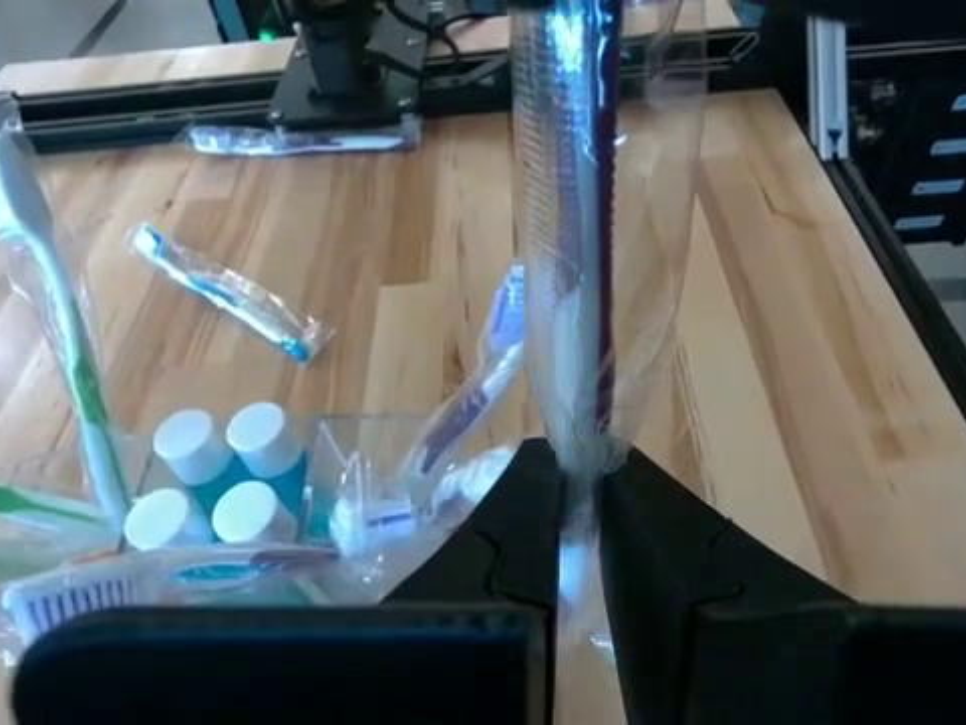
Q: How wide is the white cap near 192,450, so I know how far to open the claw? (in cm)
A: 2.1 cm.
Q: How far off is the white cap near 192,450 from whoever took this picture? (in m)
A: 0.242 m.
